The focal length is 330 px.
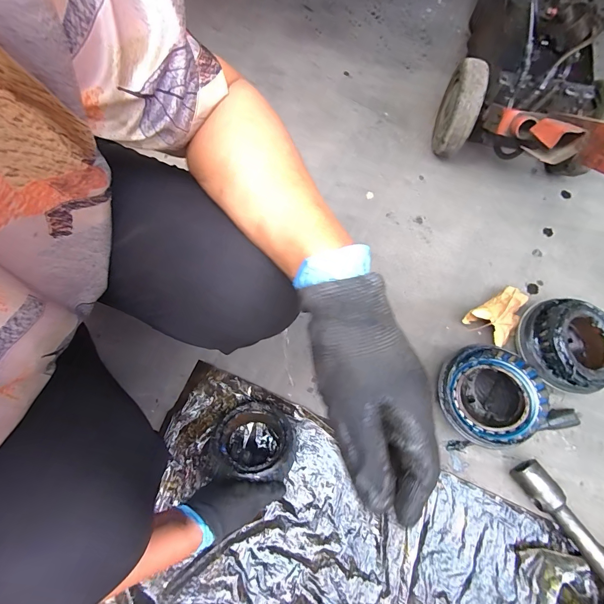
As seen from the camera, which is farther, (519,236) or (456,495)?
(519,236)

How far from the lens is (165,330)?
337mm

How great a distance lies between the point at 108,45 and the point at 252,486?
48.8 centimetres

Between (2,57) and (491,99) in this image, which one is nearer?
(2,57)

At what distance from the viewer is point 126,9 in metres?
0.197

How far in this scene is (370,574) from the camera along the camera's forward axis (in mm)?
518

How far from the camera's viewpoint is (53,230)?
0.745ft

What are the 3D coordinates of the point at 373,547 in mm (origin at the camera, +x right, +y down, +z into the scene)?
(115, 392, 529)

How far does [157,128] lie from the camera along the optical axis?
0.800ft

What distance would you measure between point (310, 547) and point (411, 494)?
41.9 cm

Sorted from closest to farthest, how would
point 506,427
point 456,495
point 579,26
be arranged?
point 506,427
point 456,495
point 579,26

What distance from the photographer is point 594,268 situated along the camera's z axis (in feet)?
2.194

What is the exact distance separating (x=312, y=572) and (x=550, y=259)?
72.9cm

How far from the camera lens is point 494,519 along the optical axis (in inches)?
21.30

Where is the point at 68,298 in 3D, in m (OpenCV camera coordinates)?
(-0.193, -0.003, 0.273)

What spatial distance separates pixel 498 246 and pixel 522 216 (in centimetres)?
9.2

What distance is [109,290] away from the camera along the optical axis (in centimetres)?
32.0

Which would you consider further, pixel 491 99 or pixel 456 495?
pixel 491 99

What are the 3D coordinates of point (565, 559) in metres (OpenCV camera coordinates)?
(0.405, 0.396, 0.510)

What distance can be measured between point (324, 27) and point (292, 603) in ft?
4.247

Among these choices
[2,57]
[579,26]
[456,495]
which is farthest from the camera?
[579,26]

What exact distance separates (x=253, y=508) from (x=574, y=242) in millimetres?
785

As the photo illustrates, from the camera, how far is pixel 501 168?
759 millimetres
